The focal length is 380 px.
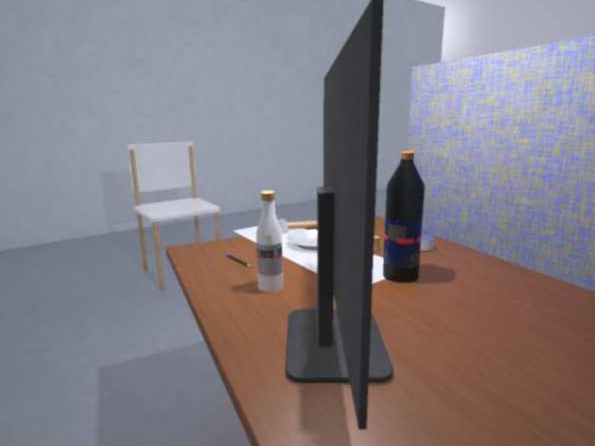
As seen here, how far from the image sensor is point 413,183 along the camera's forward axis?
34.57 inches

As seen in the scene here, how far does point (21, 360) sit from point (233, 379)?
1.568 meters

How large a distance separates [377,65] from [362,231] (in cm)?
13.4

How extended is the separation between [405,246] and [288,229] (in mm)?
518

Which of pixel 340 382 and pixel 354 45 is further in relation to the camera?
pixel 340 382

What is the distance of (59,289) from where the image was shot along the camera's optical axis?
235.8 centimetres

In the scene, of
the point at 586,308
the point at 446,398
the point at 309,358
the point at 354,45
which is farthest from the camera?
the point at 586,308

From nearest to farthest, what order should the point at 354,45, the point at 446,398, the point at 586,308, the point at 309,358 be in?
the point at 354,45, the point at 446,398, the point at 309,358, the point at 586,308

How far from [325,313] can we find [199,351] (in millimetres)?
1246

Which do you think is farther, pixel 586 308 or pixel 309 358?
pixel 586 308

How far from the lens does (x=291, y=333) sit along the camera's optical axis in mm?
708

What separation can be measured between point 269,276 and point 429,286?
0.381 meters

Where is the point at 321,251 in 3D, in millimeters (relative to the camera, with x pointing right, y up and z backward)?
(40, -47, -621)

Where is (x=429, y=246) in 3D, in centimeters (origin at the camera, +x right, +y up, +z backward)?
(39.3, -7.1, -114.6)

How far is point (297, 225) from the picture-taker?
1.386 metres

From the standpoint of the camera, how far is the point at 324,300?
64.3 centimetres

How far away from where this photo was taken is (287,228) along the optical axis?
1.338 meters

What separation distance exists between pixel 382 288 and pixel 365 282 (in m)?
0.601

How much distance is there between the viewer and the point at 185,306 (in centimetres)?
212.6

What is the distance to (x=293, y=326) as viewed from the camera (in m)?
0.731

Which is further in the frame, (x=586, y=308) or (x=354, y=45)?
(x=586, y=308)

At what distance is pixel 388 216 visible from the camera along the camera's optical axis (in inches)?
36.20

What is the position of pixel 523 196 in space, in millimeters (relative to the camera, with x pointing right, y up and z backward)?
(674, 80, -1147)
